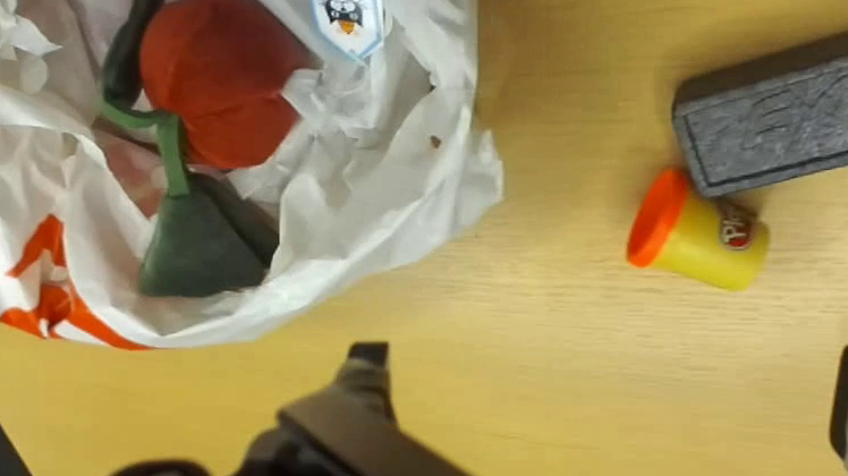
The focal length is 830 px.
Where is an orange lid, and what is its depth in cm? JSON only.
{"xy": [658, 219], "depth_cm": 39.2}
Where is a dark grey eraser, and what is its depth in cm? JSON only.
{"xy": [846, 104], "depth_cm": 34.9}
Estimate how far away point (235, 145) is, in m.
0.401
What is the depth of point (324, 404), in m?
0.122
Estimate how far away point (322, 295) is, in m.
0.441
